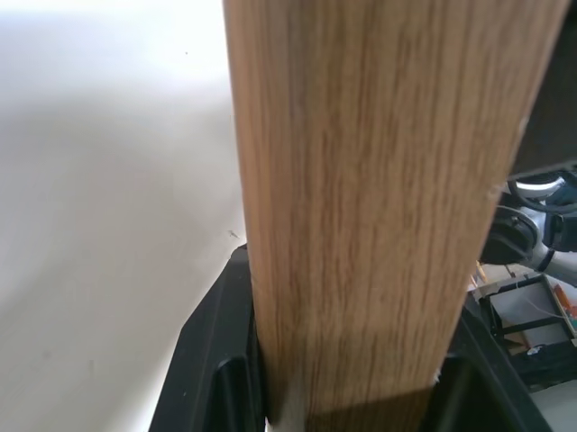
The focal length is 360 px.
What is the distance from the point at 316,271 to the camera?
5.4 centimetres

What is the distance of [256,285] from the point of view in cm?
6.0

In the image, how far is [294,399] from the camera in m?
0.063

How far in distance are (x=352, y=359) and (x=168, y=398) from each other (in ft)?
0.099

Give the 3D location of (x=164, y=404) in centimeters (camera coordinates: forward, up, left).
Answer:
(5.5, -2.9, 1.9)

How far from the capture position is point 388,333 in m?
0.058

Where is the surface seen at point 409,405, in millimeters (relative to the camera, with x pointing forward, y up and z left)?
(63, -34, -22)

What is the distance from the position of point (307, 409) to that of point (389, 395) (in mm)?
15

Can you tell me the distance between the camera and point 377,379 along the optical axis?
0.061 m

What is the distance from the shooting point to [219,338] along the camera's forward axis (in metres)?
0.061

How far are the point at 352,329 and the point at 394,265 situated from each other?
13mm

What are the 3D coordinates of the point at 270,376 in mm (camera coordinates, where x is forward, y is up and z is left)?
(65, -29, 3)

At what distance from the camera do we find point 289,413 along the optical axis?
0.213 feet

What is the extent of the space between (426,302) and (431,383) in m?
0.016

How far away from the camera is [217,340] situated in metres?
0.061

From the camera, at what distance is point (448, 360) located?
6.1 cm
